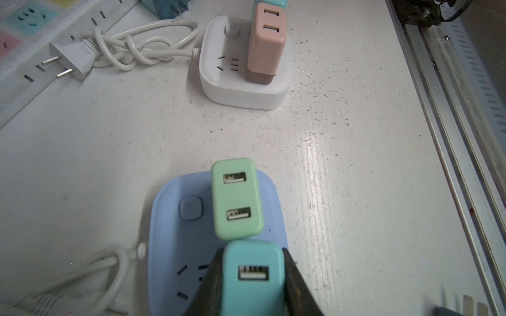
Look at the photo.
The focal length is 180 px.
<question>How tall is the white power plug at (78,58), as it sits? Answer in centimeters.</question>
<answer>2.8</answer>
